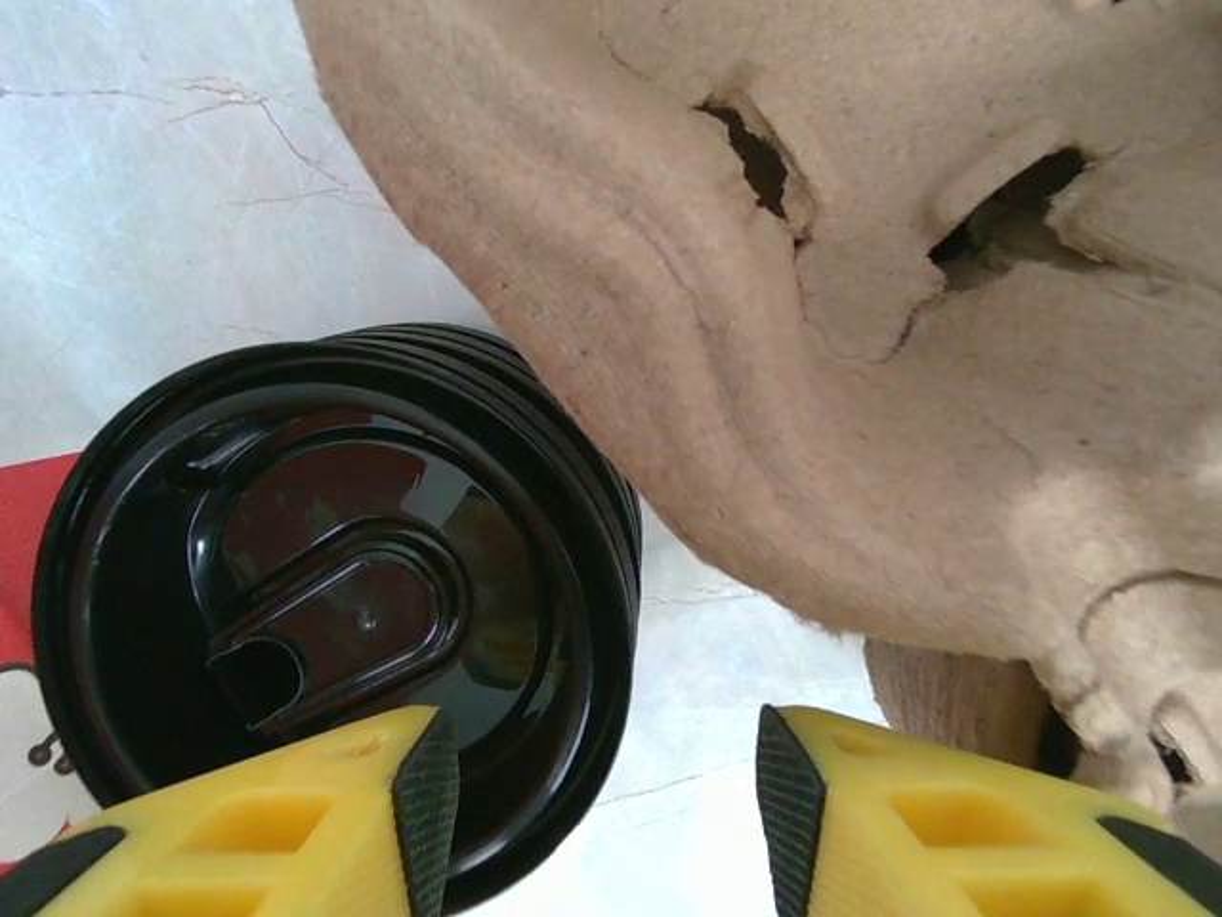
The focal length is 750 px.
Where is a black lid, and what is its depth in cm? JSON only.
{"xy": [312, 535], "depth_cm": 12.4}
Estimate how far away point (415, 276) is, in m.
0.169
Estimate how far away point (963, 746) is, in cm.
9.1
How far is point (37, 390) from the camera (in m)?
0.180
